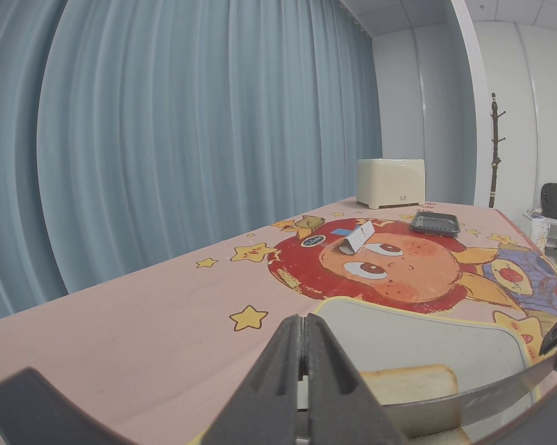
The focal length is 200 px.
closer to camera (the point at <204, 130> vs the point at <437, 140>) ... The point at <204, 130>
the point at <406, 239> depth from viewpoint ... 0.331 metres
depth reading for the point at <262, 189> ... 1.083 metres
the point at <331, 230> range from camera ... 0.428 metres
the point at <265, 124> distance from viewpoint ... 1.006 metres
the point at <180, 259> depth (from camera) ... 0.339 metres
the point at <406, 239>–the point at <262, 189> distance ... 0.849 metres
